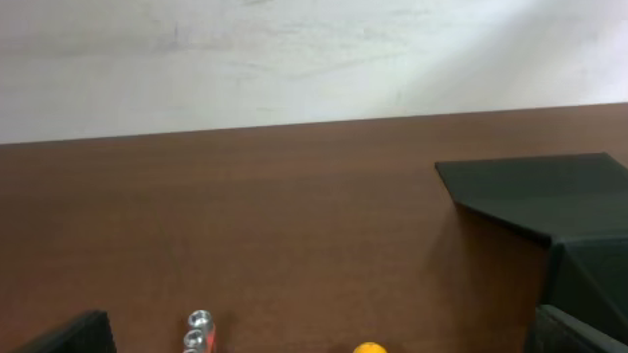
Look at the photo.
Judging by eye, the surface at column 625, row 329 is 7.9 in from the camera.
Along the camera's viewing axis, the surface at column 442, row 63 is 22.9 in out.
The surface at column 388, row 42 is farther from the camera than the surface at column 136, row 297 by 8.8 in.
The distance between the camera and the surface at column 239, row 145 comes out to 22.1 in.
The range from the camera to the surface at column 391, row 97 is 23.6 in.
Between the surface at column 625, row 329 and the surface at column 136, row 297, the distance is 12.5 in.
Judging by eye, the surface at column 103, row 344 is 3.6 in from the camera.
In the real scene, the surface at column 103, row 344 and the surface at column 239, row 145 are separated by 18.8 in, point to point.
